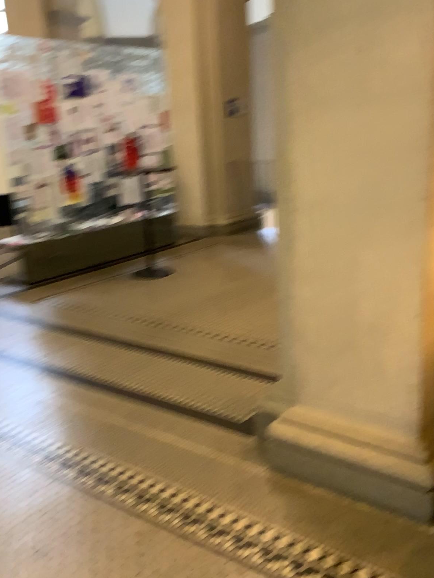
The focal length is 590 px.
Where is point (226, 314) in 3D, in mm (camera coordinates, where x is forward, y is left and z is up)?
(4863, -81, -210)

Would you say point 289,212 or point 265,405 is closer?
point 289,212

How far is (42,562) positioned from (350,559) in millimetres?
1108

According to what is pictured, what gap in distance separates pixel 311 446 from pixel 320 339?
1.48 feet

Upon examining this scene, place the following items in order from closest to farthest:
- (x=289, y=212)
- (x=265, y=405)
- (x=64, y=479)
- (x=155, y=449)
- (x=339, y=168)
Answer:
(x=339, y=168) < (x=289, y=212) < (x=64, y=479) < (x=155, y=449) < (x=265, y=405)

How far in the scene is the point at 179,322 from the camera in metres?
4.72

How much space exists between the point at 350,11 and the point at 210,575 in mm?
1983

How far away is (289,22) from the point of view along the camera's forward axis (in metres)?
2.14

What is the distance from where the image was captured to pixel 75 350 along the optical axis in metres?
4.24

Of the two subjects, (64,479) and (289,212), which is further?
(64,479)

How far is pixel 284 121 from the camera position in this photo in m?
2.25

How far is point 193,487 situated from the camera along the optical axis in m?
2.53

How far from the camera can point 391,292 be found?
7.07 ft

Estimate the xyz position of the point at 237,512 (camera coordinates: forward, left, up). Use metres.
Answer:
(2.35, -0.08, -0.89)

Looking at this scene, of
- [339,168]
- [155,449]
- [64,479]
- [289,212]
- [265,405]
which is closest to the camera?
[339,168]

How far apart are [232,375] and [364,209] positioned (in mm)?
1764

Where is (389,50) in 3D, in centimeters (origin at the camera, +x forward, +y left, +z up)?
(195, -57, 79)

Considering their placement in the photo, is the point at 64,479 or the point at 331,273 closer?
the point at 331,273

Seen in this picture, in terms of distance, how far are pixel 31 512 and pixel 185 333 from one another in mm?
2182

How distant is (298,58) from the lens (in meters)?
2.14

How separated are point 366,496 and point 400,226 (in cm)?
108

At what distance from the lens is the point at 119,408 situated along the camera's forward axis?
331 cm

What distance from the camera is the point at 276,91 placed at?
88.9 inches
